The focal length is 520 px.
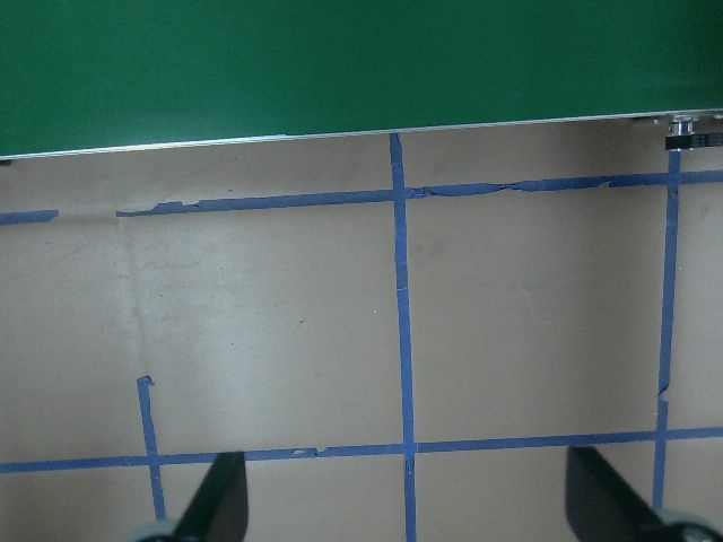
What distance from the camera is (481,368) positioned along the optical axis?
486 millimetres

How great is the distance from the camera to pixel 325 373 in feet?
1.602

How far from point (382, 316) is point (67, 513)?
0.372 m

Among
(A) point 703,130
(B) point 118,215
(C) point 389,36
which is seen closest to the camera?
(C) point 389,36

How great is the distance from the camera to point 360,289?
47.4cm

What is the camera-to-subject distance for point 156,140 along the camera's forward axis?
0.377 metres

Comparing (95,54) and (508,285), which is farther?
(508,285)

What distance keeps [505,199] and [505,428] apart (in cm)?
21.7

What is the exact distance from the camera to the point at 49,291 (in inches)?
18.77

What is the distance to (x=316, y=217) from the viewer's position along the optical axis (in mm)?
462

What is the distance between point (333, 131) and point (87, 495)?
1.413 feet

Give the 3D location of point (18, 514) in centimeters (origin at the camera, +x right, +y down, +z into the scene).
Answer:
(-34.7, 24.4, 51.7)

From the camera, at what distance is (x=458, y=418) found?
0.495 m

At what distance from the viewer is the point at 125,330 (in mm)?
483

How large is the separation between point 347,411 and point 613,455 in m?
0.260

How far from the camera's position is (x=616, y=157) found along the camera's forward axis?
0.451 meters

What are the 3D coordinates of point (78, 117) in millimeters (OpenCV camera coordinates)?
(-207, -110, 376)

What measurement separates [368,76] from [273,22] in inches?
2.99

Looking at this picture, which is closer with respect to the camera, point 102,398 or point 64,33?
point 64,33

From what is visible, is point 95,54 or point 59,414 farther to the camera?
point 59,414

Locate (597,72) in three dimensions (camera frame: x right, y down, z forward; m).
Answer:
(0.163, -0.140, 0.369)

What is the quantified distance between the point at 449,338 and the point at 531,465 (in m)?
0.153

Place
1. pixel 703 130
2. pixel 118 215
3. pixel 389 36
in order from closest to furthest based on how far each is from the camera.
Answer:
pixel 389 36 → pixel 703 130 → pixel 118 215
